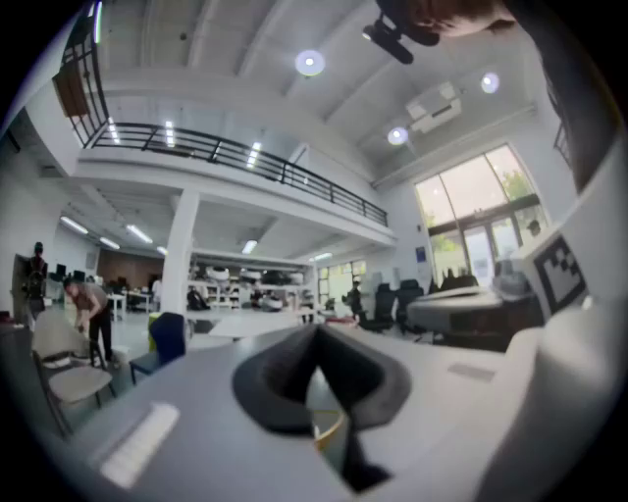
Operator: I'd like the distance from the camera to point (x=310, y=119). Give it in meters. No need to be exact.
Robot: 3.27 meters
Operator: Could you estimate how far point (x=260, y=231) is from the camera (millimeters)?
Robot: 3508 millimeters
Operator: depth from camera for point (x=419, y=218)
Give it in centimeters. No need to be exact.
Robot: 380 centimeters
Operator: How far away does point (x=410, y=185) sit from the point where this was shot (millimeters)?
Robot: 4062 millimeters
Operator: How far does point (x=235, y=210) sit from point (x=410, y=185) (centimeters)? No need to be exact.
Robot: 500 centimeters
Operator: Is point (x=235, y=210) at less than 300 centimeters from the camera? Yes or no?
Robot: Yes
